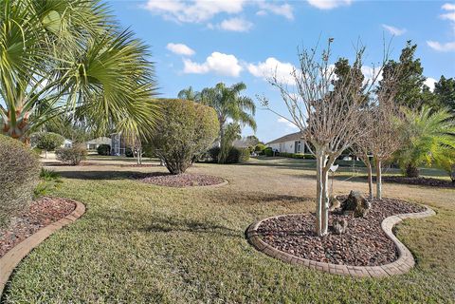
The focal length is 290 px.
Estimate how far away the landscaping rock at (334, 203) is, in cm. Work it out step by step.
Opposite edges: (334, 196), (334, 210)
True size ≈ 29.4 cm
Apparent size = 210 - 196 = 14 px
Distance = focal length * true size / apparent size = 290 * 29.4 / 14 = 609.0 cm
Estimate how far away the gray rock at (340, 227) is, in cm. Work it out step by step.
Opposite edges: (340, 218), (340, 234)
True size ≈ 26.4 cm
Apparent size = 234 - 218 = 16 px
Distance = focal length * true size / apparent size = 290 * 26.4 / 16 = 478.5 cm
